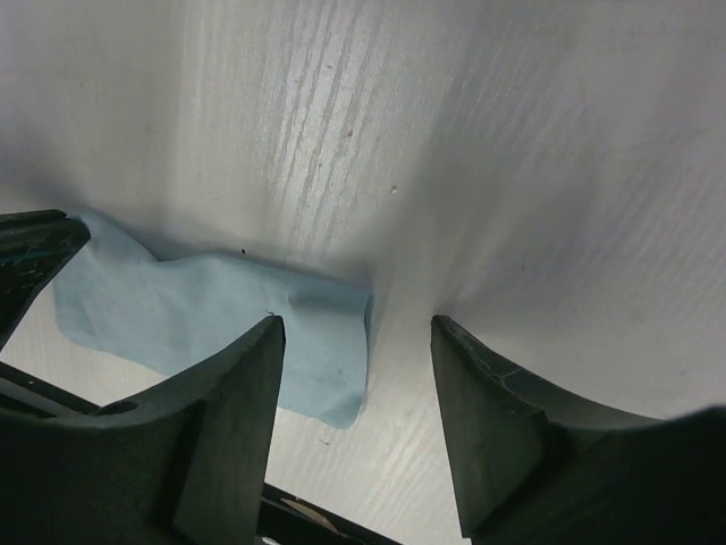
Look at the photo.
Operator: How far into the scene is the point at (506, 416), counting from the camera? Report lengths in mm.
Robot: About 70 mm.
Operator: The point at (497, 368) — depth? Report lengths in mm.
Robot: It's roughly 97 mm from the lens.
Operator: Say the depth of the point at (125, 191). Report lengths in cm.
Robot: Roughly 16.1 cm from the viewpoint.
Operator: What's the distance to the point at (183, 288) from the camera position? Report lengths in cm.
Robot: The point at (183, 288) sits about 17.4 cm away.
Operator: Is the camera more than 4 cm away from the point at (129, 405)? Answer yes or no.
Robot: Yes
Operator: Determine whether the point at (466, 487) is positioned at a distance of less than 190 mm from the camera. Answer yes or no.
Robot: Yes
